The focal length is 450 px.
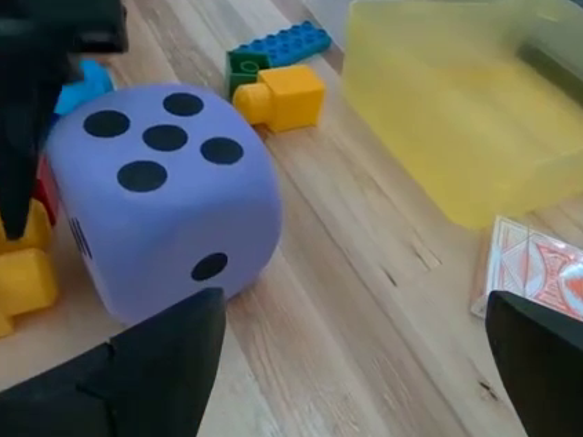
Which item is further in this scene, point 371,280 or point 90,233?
point 371,280

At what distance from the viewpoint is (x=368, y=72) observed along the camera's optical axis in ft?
1.054

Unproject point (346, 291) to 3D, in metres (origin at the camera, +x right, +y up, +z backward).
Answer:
(0.030, -0.039, -0.240)

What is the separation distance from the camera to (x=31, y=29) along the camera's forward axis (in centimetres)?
16.9

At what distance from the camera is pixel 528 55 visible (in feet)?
1.478

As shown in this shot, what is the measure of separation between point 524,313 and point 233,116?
14.6 centimetres

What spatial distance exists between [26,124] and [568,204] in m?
0.337

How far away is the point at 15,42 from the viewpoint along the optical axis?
16.9 cm

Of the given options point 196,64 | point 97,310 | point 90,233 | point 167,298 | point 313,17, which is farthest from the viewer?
point 313,17

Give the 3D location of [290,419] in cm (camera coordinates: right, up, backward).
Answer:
(0.0, -8.7, -19.2)

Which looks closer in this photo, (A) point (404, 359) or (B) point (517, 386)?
(B) point (517, 386)

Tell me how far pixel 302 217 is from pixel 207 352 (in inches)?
7.15

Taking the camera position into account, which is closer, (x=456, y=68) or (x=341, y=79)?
(x=341, y=79)

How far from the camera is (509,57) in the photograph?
449 millimetres

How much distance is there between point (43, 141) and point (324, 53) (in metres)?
0.275

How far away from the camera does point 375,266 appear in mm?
255

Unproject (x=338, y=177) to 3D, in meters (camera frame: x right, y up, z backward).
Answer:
(0.032, 0.027, -0.300)

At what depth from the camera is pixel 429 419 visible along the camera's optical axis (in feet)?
0.656

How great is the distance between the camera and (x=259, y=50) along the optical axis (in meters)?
0.370

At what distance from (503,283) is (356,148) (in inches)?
5.51

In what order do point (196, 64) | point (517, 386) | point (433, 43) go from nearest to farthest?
point (517, 386)
point (196, 64)
point (433, 43)

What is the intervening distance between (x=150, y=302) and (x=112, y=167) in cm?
5.5

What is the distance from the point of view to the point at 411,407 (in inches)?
7.98
